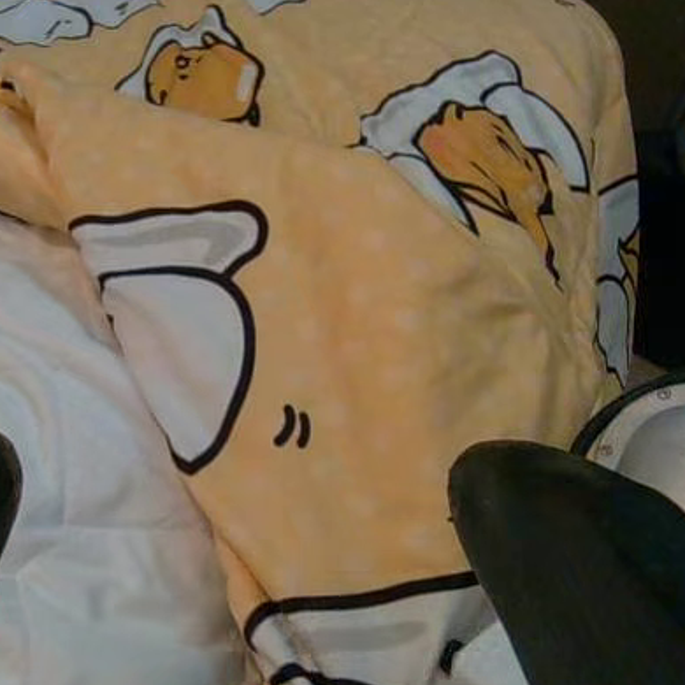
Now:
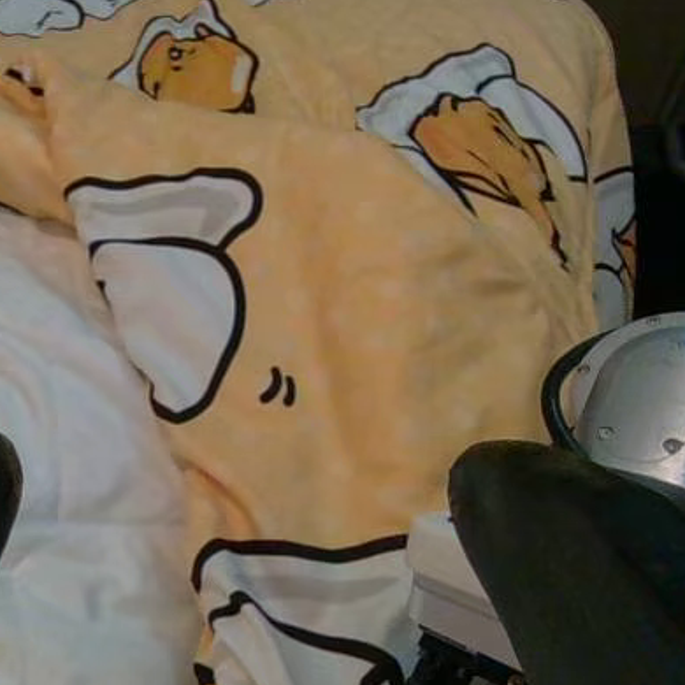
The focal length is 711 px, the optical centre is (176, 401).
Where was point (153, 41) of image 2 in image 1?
[160, 50]
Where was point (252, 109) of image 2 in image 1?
[257, 118]
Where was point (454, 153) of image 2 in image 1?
[457, 164]
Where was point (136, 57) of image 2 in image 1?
[143, 65]
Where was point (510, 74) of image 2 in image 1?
[515, 81]
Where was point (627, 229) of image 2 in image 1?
[632, 238]
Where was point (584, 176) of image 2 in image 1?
[586, 186]
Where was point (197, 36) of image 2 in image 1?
[204, 44]
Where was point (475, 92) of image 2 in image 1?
[479, 100]
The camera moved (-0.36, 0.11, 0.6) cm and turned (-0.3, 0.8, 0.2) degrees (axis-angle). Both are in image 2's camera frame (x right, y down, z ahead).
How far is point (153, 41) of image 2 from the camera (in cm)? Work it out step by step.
Same point in image 1: (160, 50)
Lens distortion: small
With the camera's turn undone = (160, 50) rotated by (0.3, -0.8, -0.2) degrees = (149, 45)
Parallax in x = 149 - 153 = -4 px, too small to triangulate
Estimated depth ≈ 60.1 cm
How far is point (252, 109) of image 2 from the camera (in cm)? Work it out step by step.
Same point in image 1: (257, 118)
Lens distortion: small
With the camera's turn undone = (257, 118) rotated by (0.3, -0.8, -0.2) degrees = (246, 114)
Parallax in x = 246 - 252 = -6 px, too small to triangulate
Estimated depth ≈ 51.6 cm
